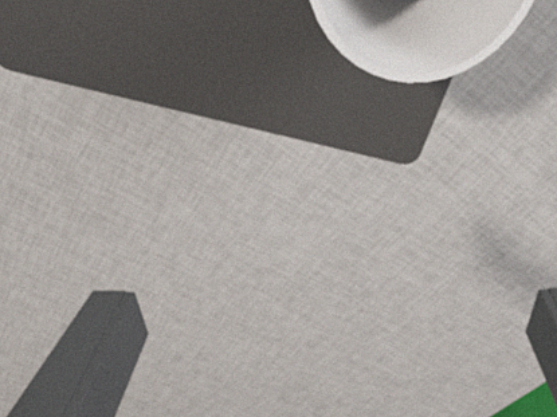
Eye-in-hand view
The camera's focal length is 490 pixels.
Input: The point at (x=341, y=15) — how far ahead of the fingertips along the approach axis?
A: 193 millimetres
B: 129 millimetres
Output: B
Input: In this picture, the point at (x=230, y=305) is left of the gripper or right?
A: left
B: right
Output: A
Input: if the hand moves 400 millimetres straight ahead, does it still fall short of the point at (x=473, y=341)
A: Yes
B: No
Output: B
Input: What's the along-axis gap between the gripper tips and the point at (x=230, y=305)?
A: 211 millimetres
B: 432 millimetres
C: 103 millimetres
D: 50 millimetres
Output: A
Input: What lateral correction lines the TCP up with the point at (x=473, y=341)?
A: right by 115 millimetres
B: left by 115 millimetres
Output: A
